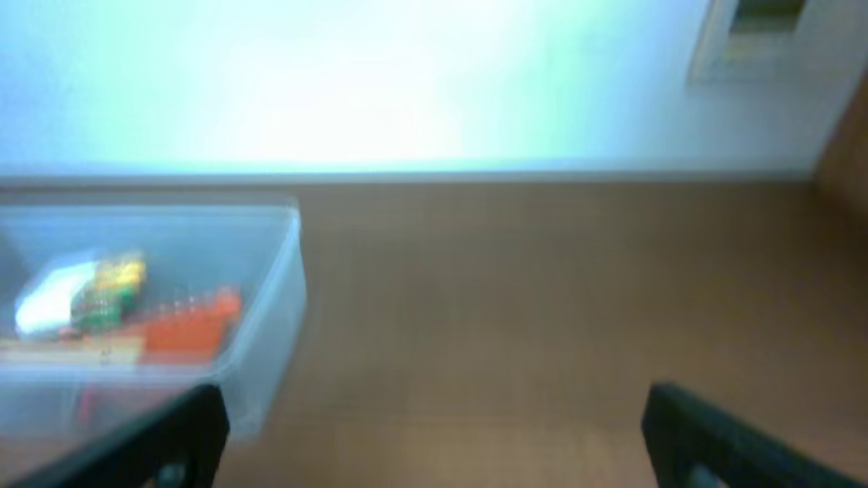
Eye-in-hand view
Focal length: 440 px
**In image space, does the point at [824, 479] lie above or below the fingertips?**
Below.

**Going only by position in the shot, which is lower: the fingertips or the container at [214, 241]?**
The fingertips.

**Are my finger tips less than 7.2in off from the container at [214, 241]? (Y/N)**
N.

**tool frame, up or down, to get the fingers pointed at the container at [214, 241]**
Down.

